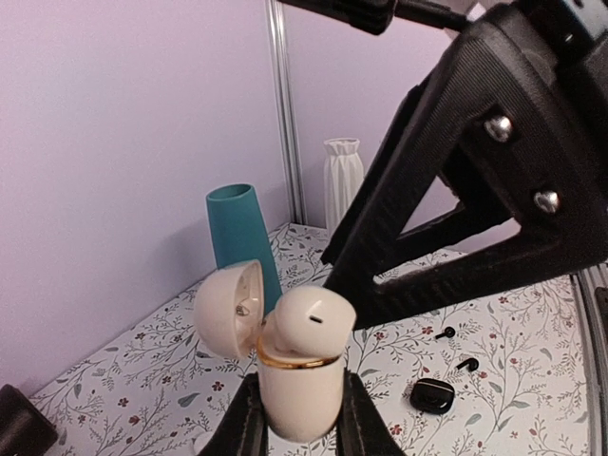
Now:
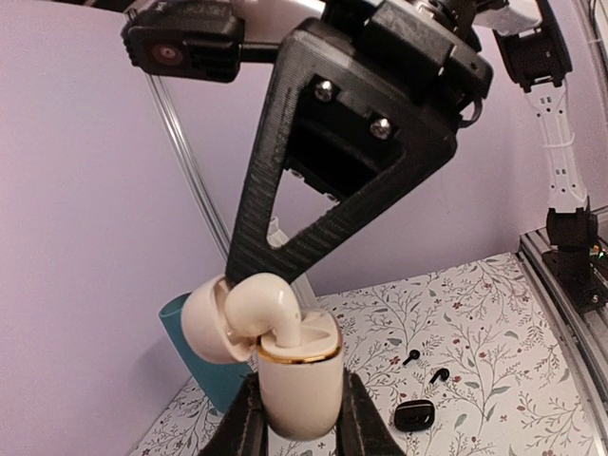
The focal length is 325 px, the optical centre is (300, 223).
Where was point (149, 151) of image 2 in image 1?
[244, 32]
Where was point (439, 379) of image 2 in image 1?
[466, 368]
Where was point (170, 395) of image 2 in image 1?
[185, 284]
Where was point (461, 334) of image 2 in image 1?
[499, 331]
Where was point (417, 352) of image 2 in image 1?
[452, 331]
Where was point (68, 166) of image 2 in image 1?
[155, 21]
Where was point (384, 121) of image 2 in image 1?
moved
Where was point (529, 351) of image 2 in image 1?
[558, 377]
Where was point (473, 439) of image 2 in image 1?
[479, 444]
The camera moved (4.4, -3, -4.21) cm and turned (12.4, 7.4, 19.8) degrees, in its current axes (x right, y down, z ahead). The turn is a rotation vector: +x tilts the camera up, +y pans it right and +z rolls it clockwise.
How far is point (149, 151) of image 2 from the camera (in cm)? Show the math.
In image 1: (244, 32)
Lens distortion: too large to triangulate
Depth by eye ≈ 72.2 cm
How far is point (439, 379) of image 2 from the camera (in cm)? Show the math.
In image 1: (466, 368)
Lens distortion: too large to triangulate
Depth by eye ≈ 39.7 cm
